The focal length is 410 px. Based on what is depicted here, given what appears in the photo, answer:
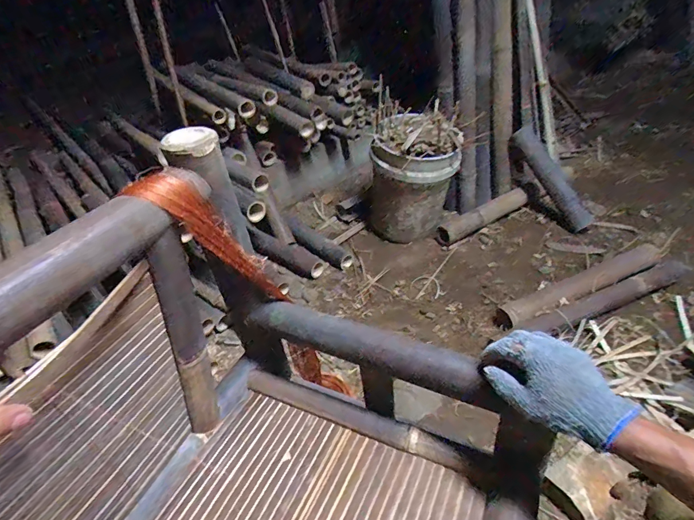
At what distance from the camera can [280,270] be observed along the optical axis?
1.380 metres

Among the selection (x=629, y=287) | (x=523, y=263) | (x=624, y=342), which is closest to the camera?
(x=624, y=342)

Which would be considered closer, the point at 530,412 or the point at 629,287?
the point at 530,412

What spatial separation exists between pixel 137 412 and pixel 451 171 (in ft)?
3.543

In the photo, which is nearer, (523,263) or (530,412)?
(530,412)

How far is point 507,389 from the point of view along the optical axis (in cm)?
44.5

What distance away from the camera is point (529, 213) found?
1.578 meters

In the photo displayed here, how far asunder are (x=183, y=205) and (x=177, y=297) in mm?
126

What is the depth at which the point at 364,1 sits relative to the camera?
1605mm

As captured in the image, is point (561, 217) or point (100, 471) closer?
point (100, 471)

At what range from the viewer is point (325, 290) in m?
1.341

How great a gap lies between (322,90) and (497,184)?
80.8 cm

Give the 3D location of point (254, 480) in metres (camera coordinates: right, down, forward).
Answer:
(-0.130, 0.310, 0.569)

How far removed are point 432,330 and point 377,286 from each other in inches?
9.43

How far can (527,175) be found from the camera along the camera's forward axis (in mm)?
1590

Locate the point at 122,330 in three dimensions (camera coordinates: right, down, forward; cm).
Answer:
(-26.3, 8.3, 47.7)

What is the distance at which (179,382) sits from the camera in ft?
1.849

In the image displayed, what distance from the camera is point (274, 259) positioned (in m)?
1.398

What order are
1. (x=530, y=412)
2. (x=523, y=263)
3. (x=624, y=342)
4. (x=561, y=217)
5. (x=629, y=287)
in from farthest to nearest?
(x=561, y=217) > (x=523, y=263) > (x=629, y=287) > (x=624, y=342) > (x=530, y=412)

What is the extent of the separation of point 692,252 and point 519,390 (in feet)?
4.127

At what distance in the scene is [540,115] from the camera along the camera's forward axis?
1552 mm

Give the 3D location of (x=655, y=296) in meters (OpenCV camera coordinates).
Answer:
(0.906, 0.108, 1.192)

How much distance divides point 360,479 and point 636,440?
0.330 meters
